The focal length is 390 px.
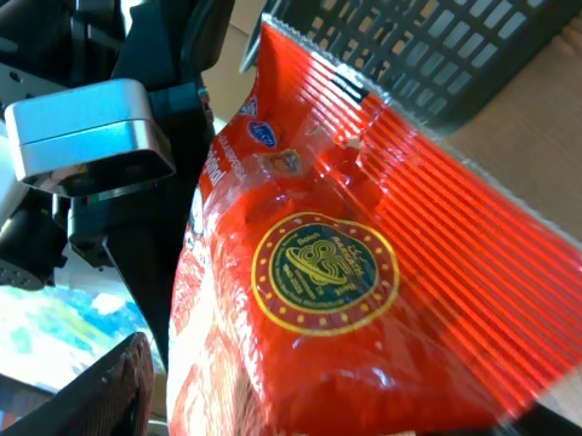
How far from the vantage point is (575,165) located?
353mm

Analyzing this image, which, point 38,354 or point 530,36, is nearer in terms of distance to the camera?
point 530,36

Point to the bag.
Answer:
[369,279]

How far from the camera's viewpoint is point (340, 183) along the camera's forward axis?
0.088 meters

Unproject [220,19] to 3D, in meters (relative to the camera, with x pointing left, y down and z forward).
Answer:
(0.033, -0.092, 0.179)

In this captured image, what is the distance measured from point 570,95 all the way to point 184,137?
0.405 m

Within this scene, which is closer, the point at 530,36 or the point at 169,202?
the point at 169,202

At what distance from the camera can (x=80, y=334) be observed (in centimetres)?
140.6

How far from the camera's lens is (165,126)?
12.9cm

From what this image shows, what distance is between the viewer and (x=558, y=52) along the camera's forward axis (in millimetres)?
425

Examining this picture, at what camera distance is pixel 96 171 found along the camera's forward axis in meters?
0.120

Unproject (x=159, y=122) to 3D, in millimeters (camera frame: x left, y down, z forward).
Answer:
(43, -31, 127)

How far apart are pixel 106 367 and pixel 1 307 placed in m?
1.617

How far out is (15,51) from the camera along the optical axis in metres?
0.188

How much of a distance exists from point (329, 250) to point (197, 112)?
0.083 meters

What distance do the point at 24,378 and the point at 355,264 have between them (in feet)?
6.141

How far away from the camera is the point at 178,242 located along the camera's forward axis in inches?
6.75

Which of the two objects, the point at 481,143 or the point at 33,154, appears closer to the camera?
the point at 33,154
